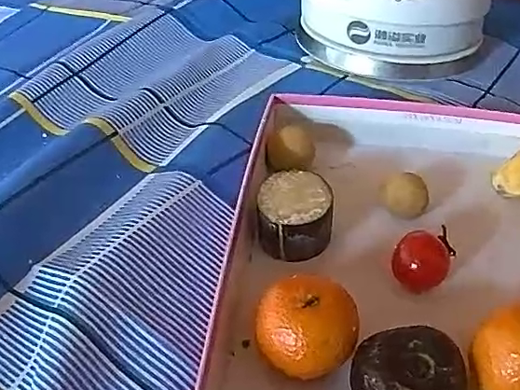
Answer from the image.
The red cherry tomato located at (419, 258) or the dark wrinkled fruit located at (409, 376): which is more compact in the real world? -> red cherry tomato
camera fixed. does the red cherry tomato located at (419, 258) move left or right to get centred horizontally? -> left
As seen in the frame, should the dark wrinkled fruit located at (409, 376) be carried up or down to reach the red cherry tomato located at (419, 258)? -> up
